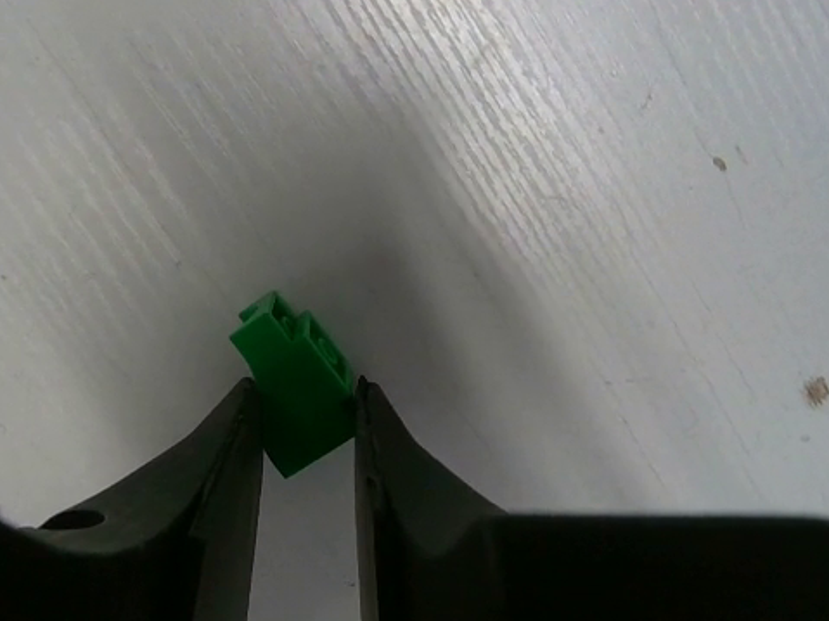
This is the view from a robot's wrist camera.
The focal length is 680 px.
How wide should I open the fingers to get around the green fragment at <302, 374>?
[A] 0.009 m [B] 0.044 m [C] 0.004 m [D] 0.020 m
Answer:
D
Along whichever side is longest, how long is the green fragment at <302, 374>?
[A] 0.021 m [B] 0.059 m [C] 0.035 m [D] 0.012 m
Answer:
C
